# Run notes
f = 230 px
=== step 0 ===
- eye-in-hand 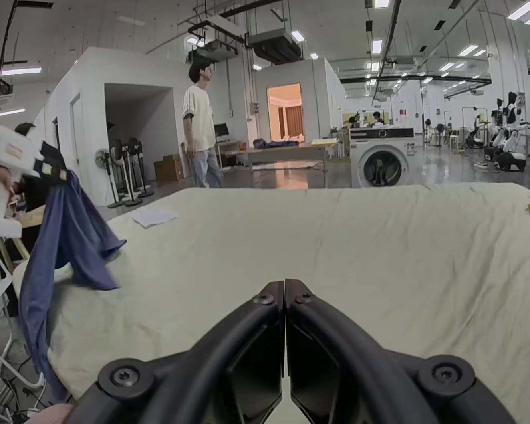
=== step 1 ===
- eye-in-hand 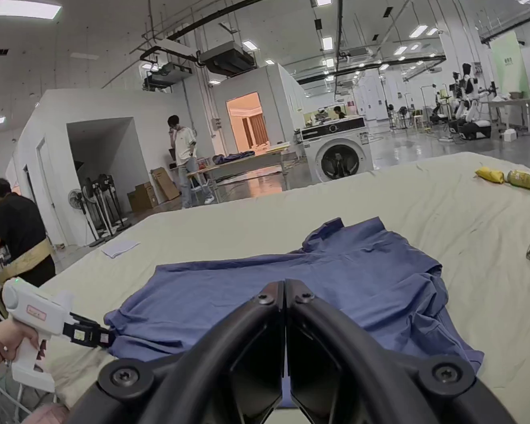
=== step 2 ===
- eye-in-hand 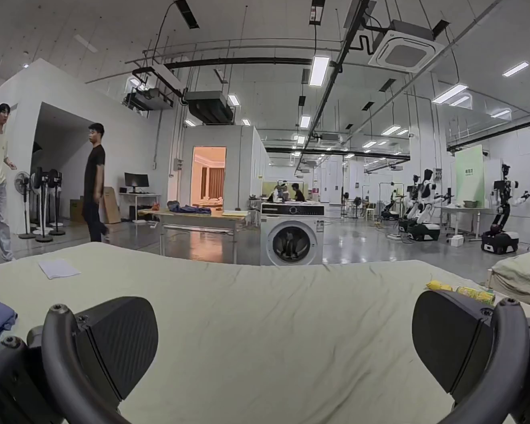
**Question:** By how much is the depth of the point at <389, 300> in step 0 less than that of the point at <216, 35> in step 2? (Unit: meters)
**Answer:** 4.68 m

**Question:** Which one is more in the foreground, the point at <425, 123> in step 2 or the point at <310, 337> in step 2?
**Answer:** The point at <310, 337> in step 2

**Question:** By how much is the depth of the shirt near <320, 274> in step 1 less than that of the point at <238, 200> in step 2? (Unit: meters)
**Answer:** 6.58 m

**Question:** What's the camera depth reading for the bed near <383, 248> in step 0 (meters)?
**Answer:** 0.51 m

